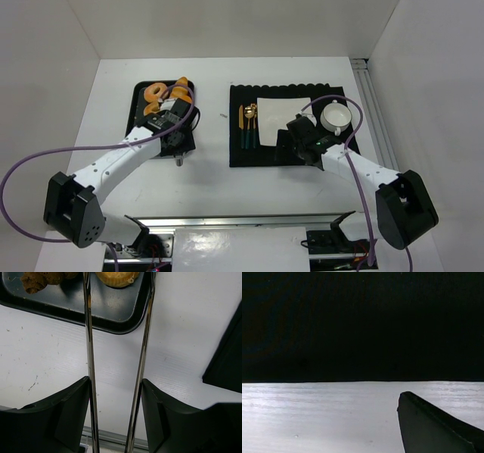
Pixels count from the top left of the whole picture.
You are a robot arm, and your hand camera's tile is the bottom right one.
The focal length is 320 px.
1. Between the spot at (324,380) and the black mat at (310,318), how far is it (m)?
I'd say 0.035 m.
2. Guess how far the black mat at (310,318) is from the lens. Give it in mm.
Roughly 170 mm from the viewpoint.
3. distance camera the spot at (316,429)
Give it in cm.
Close to 20.2 cm.
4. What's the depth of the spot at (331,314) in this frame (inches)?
Estimated at 6.6 in.
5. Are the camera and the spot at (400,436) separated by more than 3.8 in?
Yep
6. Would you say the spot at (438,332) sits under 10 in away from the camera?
Yep
